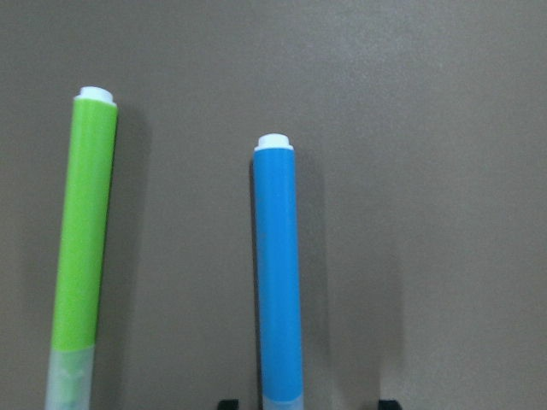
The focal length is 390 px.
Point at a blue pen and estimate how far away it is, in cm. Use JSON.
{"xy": [274, 153], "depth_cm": 12.8}
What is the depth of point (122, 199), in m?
0.152
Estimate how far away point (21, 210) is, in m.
0.153
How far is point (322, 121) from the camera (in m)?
0.153
